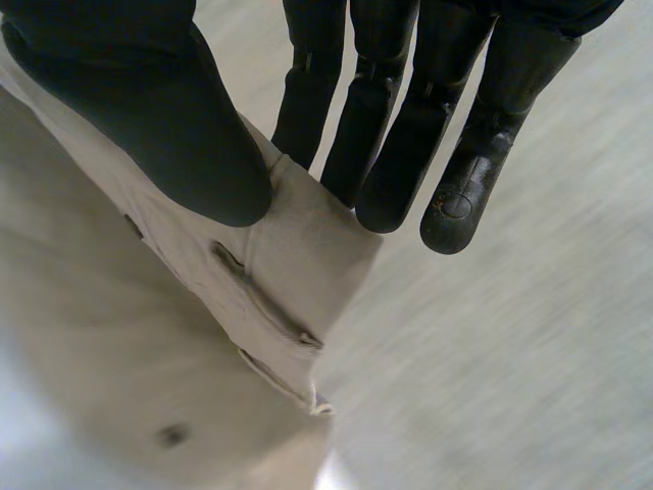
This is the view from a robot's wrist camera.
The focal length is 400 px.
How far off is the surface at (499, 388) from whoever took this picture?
0.555 m.

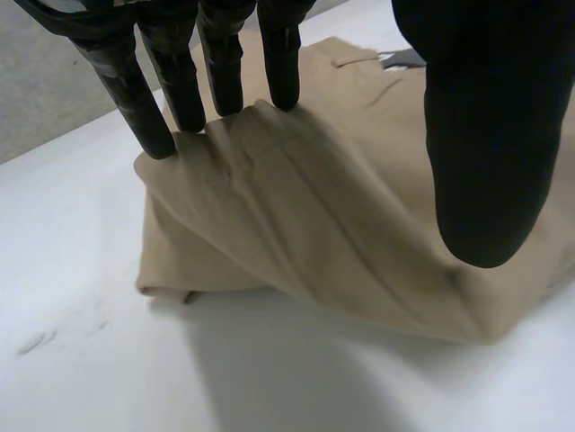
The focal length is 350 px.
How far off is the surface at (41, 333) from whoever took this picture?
0.243 m.

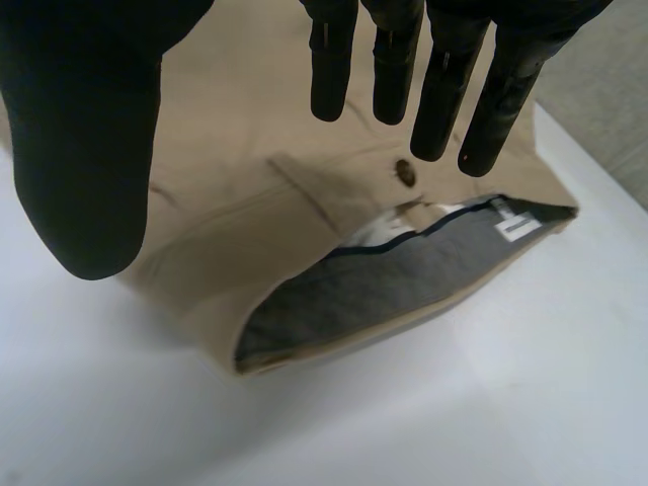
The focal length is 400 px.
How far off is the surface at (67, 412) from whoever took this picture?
0.153 m.

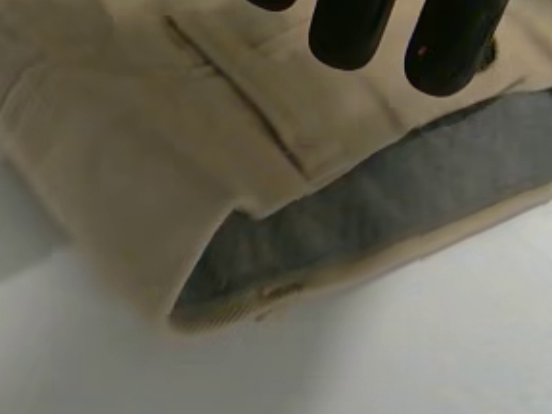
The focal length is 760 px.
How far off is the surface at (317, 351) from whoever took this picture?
0.181 m.

